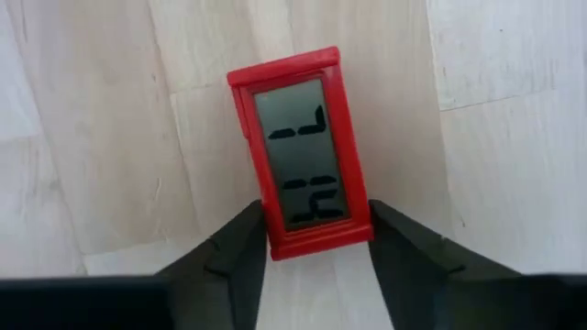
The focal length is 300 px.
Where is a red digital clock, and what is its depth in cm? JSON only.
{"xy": [288, 90], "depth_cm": 9.2}
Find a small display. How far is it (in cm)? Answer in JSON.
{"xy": [292, 110], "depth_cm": 9.3}
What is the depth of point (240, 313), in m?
0.069
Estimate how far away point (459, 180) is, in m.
0.107
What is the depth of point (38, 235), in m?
0.110
